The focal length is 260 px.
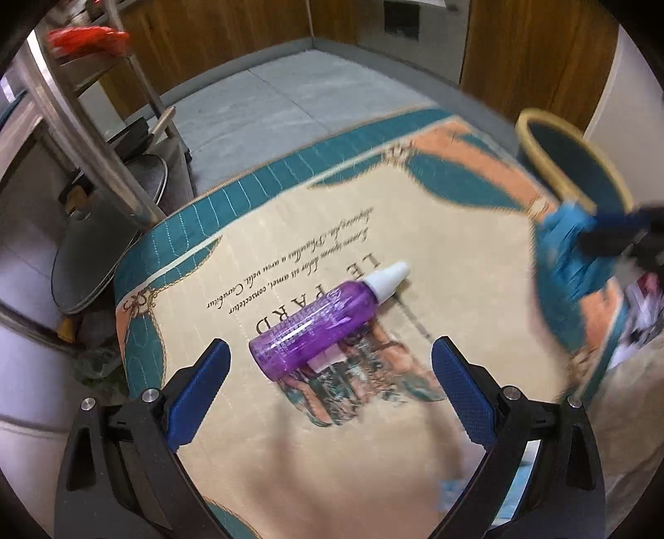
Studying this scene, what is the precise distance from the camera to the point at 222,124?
2.498 ft

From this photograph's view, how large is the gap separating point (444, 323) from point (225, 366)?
15.1 cm

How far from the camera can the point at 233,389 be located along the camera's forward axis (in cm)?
16.7

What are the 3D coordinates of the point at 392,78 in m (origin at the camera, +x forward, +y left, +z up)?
(0.817, -0.266, 0.808)

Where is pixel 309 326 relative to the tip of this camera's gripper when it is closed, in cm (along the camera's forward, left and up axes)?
(2.3, 1.1, 0.2)

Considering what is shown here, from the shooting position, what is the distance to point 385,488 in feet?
0.404

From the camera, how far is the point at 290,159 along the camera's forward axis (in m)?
0.264

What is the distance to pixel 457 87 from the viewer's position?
22.88 inches

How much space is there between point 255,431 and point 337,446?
0.059 metres

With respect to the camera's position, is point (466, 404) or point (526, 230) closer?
point (466, 404)

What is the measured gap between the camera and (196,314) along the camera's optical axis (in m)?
0.197

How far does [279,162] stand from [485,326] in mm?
259

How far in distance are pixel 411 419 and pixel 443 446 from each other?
1.33 inches

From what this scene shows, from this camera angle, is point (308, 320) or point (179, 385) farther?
point (308, 320)

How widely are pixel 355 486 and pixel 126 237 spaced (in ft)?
1.209

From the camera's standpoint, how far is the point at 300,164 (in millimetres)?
260

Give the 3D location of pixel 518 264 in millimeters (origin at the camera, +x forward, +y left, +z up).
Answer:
(186, -173, 7)

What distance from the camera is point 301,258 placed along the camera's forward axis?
0.695ft

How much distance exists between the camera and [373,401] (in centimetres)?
15.6

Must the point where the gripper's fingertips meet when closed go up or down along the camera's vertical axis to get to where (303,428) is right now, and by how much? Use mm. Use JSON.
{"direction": "down", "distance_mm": 73}

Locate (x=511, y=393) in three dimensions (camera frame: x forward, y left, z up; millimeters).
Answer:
(60, -59, -39)

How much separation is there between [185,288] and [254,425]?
0.443 feet

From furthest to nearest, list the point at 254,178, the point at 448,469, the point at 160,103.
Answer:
the point at 160,103, the point at 254,178, the point at 448,469

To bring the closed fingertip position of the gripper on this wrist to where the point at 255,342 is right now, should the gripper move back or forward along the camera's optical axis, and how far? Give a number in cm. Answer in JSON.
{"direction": "forward", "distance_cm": 2.0}

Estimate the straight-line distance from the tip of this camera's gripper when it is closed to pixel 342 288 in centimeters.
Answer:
4.6

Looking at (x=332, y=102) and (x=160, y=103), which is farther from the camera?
(x=332, y=102)

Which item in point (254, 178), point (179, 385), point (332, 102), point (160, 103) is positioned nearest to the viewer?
point (179, 385)
